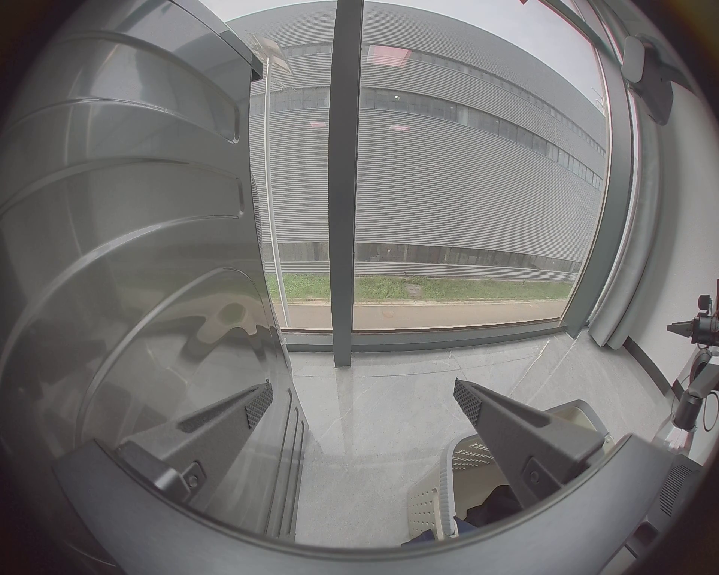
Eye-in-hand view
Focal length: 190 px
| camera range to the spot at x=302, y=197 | 22.6 inches |
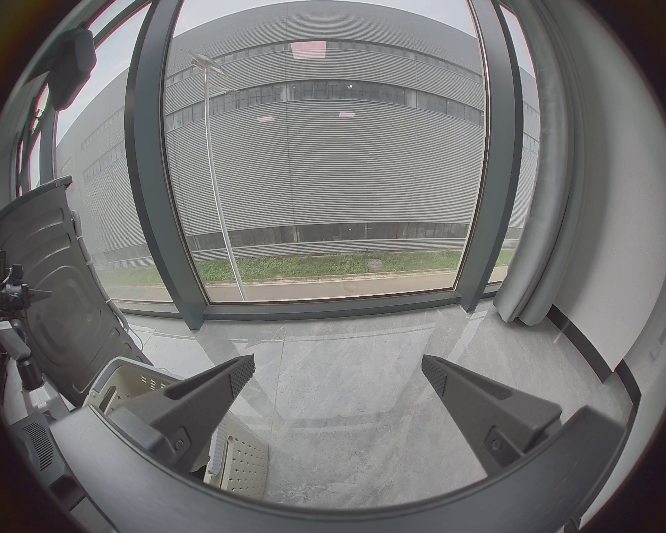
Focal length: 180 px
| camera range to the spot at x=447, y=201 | 28.5 inches |
